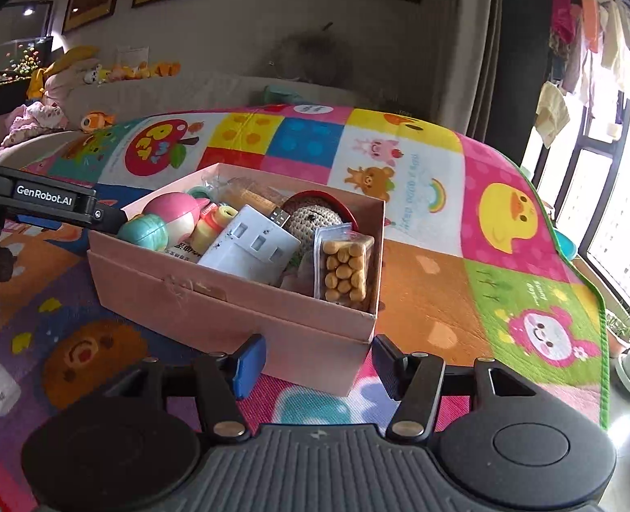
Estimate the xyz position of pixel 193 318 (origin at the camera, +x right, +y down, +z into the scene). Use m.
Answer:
(-0.066, 0.034, 0.153)

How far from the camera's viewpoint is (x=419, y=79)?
1062mm

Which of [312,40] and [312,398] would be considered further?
[312,40]

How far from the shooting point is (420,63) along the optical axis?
3.384 ft

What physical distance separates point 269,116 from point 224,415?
497mm

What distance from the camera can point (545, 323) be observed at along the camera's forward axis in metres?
0.270

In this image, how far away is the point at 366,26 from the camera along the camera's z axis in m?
1.009

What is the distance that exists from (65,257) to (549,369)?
19.62 inches

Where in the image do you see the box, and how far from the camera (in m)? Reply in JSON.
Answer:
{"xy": [232, 302], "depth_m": 0.141}

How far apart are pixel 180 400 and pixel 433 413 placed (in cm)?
13.7

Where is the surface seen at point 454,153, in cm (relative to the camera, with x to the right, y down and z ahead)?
(22.6, -16.9, 43.6)

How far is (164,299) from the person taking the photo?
0.500ft

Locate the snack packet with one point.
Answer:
[344,270]

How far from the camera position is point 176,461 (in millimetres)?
41

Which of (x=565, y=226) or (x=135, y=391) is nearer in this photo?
(x=135, y=391)

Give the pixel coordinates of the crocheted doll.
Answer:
(314, 218)

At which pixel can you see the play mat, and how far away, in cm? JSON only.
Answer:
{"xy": [455, 254], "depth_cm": 37.4}

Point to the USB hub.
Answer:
(249, 247)

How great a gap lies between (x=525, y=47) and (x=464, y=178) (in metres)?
0.767

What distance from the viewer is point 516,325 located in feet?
0.880

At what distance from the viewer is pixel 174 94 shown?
1.106m
